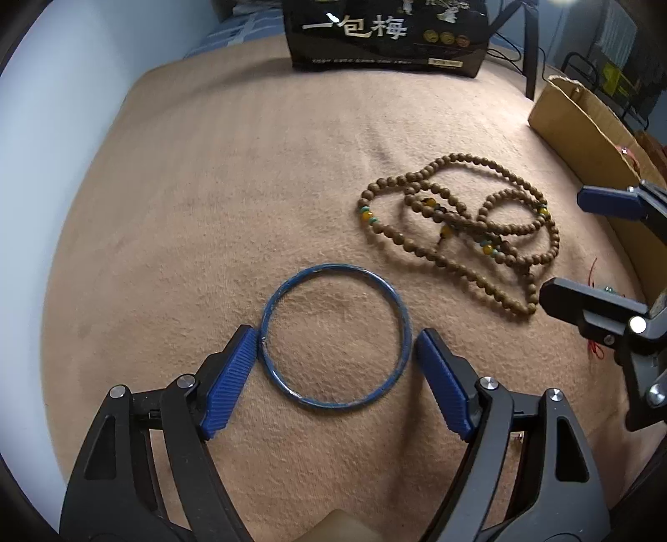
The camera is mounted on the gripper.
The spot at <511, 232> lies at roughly 12.5 centimetres from the camera.
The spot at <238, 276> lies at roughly 12.8 centimetres from the camera.
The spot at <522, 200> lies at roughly 14.3 centimetres from the camera.
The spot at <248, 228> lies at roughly 13.9 centimetres from the camera.
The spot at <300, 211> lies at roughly 14.3 centimetres from the camera.
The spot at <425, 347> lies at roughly 10.2 centimetres from the camera.
